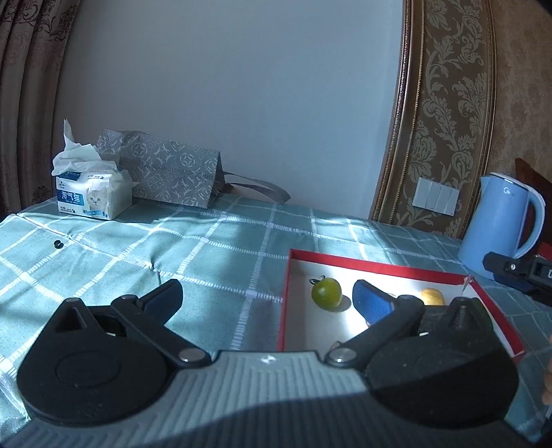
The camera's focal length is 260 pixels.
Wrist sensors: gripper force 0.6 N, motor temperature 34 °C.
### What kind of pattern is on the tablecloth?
It has a pattern of pale crossing stripes on a blue-green background.

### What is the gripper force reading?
0.6 N

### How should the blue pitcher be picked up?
Grip it firmly by its handle and keep it upright in case there is liquid inside.

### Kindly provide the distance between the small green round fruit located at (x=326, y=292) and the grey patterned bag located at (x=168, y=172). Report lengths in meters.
0.382 m.

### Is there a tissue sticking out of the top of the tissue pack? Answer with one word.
Yes

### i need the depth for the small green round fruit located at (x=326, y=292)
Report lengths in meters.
0.264 m.

